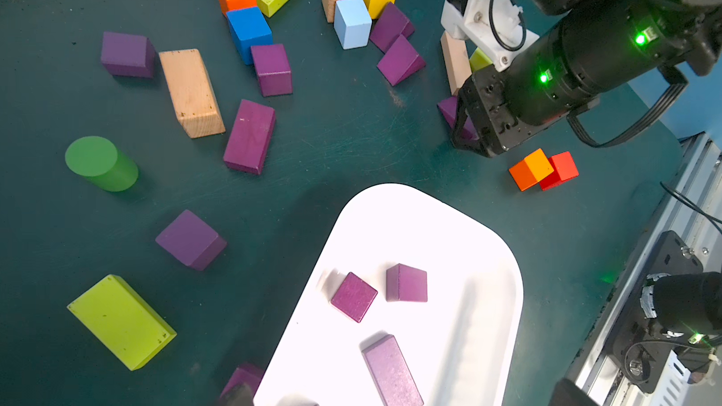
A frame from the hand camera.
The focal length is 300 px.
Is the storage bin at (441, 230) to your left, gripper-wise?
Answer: No.
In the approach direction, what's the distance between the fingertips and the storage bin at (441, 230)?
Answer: 17.8 centimetres.
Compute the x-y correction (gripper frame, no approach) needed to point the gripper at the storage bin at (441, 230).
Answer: Right by 3.7 centimetres, then down by 4.6 centimetres.
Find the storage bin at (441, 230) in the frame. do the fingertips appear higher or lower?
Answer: Lower.
